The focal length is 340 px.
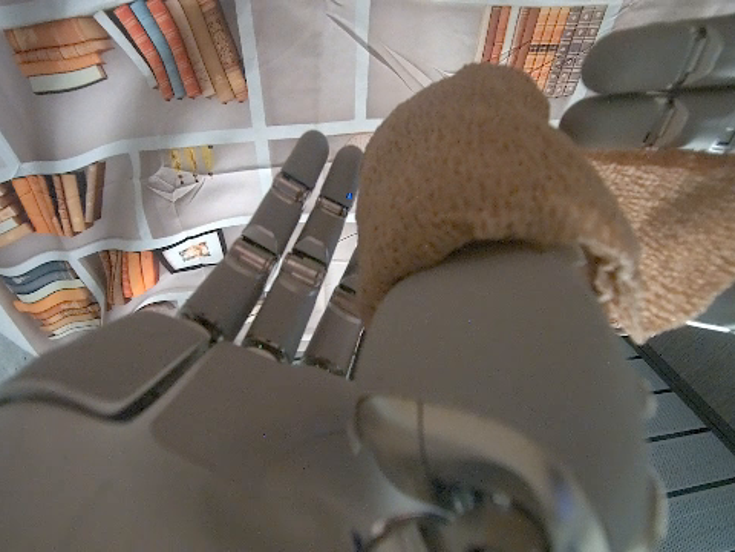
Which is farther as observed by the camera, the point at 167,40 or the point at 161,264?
the point at 161,264

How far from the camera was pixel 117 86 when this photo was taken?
430 millimetres

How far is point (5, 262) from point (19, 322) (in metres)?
0.138

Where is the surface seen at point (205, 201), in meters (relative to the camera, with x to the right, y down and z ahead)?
(-0.250, -0.105, 0.513)

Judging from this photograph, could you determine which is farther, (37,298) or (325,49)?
(37,298)

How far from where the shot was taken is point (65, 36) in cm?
38.0

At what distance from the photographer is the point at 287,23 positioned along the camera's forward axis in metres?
0.425

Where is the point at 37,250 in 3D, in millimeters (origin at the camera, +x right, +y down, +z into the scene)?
(-551, -39, 535)

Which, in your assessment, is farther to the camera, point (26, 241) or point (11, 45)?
point (26, 241)

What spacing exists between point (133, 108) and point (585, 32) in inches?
25.16

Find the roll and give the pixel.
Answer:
(481, 174)

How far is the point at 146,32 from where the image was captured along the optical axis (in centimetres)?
41.0

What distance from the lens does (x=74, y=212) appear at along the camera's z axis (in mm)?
507

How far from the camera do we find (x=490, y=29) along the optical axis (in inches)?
19.06

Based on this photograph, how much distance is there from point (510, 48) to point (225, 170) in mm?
438

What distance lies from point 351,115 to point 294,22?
0.128 meters

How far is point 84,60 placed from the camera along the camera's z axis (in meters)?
0.401

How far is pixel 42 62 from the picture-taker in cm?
39.5
